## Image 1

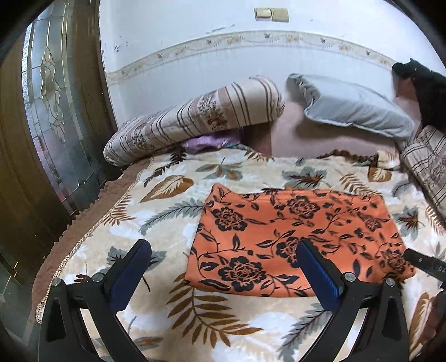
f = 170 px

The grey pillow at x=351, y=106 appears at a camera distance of 42 centimeters.
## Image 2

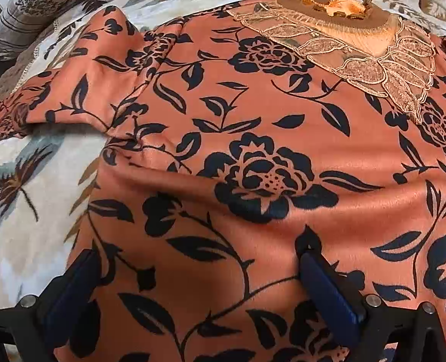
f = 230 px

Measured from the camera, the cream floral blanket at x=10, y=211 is 15 centimeters away.
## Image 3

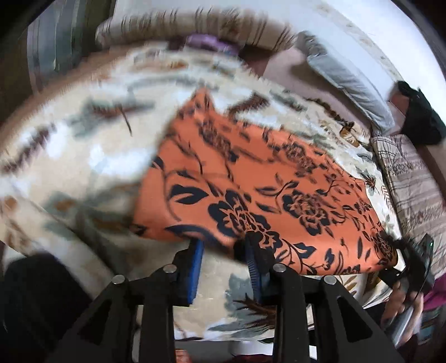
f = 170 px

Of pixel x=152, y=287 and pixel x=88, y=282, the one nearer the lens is pixel x=152, y=287.
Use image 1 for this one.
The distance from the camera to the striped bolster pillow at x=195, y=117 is 50 centimeters.
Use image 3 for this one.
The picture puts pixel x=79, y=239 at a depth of 13 centimeters.
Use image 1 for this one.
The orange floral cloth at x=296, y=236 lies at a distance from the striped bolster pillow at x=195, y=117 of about 44 centimeters.
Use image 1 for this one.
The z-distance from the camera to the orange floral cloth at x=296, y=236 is 30 centimeters.
